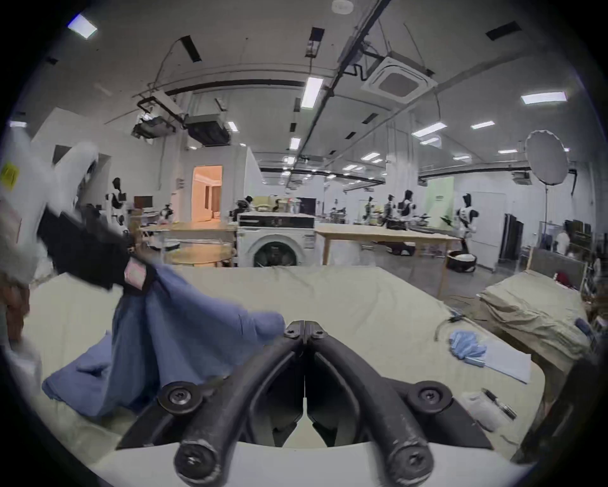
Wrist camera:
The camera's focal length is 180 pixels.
[request] Estimate the camera's range to point (337, 302). (in meters)
[reply] 0.62 m
[request] What's the z-distance of point (308, 223) from the camera? (in meters)
[reply] 1.36 m
[request] I'd like the distance from the camera to point (425, 335). (in meters)
[reply] 0.41 m
[request] Estimate the distance from the camera to point (241, 173). (in meters)
[reply] 5.76 m
[request] Point (316, 183) and point (194, 101): which one is nearer to the camera?
[reply] point (194, 101)
[request] Work out how far point (316, 183) is from point (317, 258). (in meters)
[reply] 6.74 m
